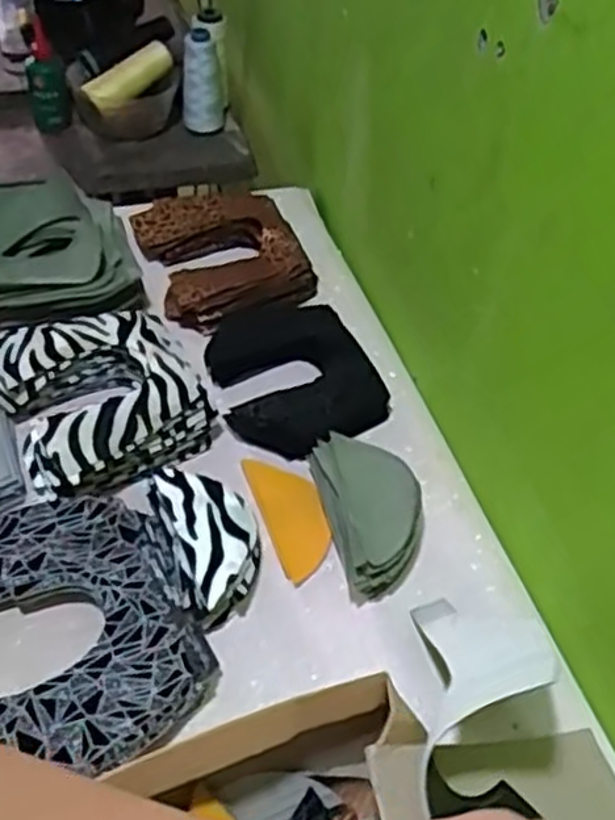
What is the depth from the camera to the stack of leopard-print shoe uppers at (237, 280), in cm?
81.2
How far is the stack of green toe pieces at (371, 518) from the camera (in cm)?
61.9
